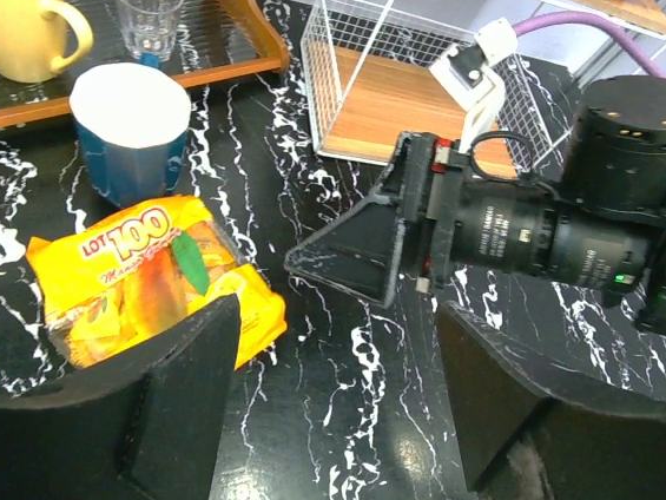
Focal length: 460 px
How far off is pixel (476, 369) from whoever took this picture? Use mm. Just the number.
110

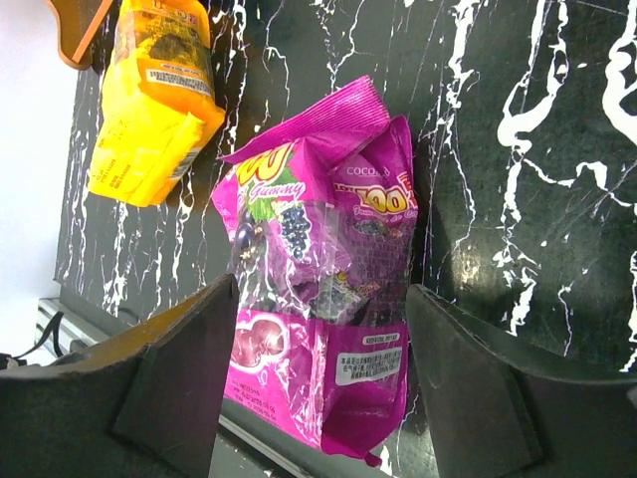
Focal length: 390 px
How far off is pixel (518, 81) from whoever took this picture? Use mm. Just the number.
174

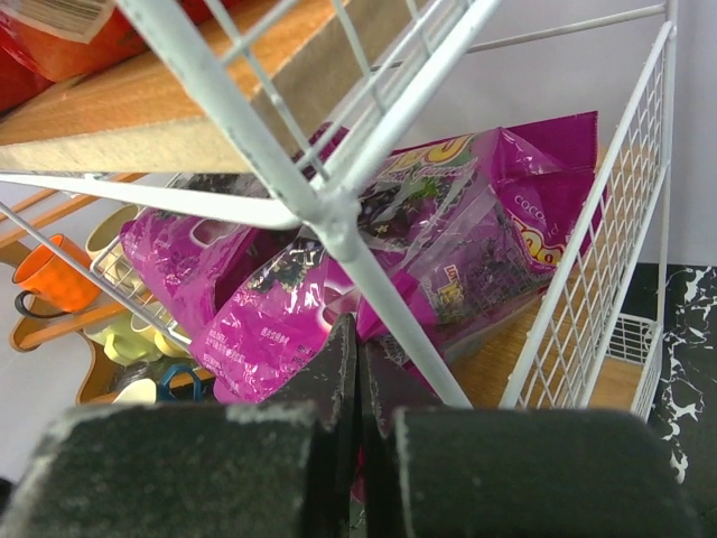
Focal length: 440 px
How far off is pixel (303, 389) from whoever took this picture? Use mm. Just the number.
87

